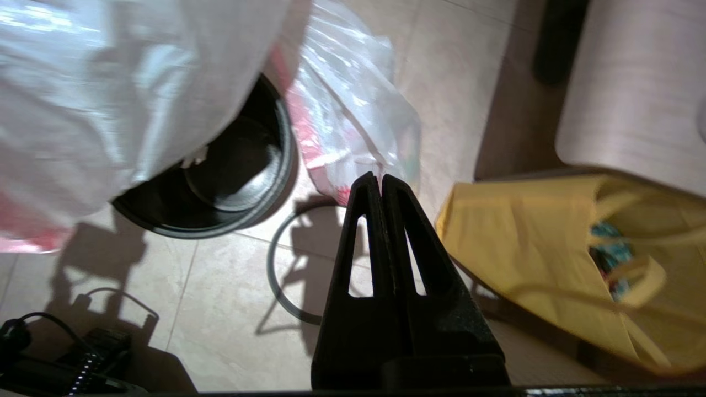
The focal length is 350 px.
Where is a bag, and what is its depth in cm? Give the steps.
Position in the image: (356, 123)
Edges: (291, 118), (393, 85)
Apparent size = √((393 - 291)² + (118 - 85)²) = 107 px
Real size ≈ 15.7 cm
Depth = focal length · real size / apparent size = 350 · 15.7 / 107 = 51.4 cm
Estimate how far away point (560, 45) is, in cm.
74.5
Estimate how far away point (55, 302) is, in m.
0.663
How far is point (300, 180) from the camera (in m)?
0.720
